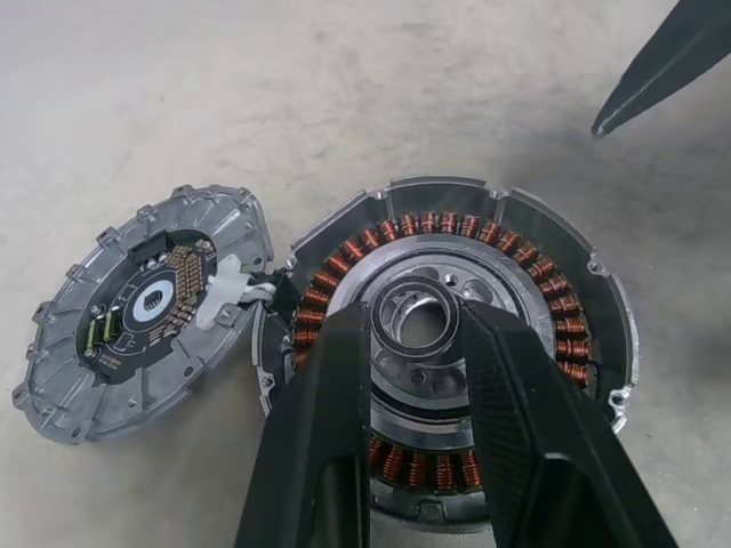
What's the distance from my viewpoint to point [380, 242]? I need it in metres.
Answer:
0.133 m.
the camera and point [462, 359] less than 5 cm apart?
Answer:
No.
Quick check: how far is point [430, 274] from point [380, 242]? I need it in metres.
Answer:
0.019 m.
